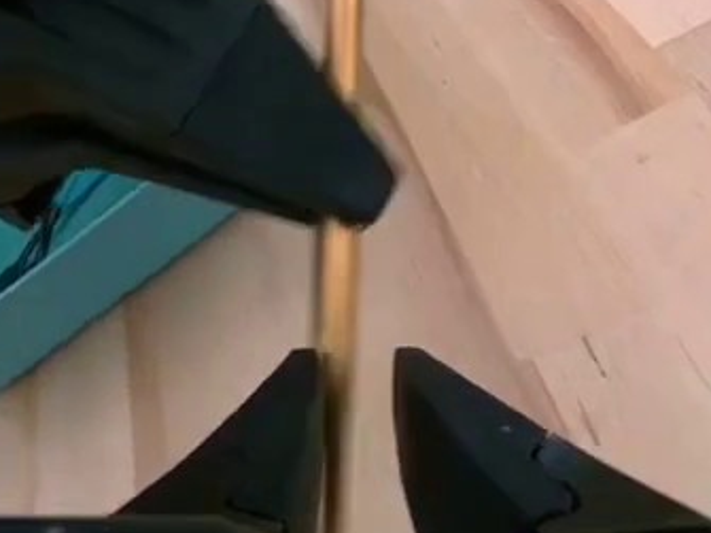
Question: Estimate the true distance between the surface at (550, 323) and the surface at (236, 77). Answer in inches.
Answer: Best guess: 5.7 inches.

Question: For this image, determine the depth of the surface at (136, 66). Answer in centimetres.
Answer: Around 10.0 centimetres.

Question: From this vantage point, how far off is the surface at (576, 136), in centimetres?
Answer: Around 25.0 centimetres.

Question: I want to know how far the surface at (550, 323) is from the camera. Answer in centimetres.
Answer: 21.7 centimetres or so.

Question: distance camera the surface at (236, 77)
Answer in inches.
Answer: Roughly 4.2 inches from the viewpoint.

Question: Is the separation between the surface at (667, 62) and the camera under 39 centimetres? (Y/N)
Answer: Y.

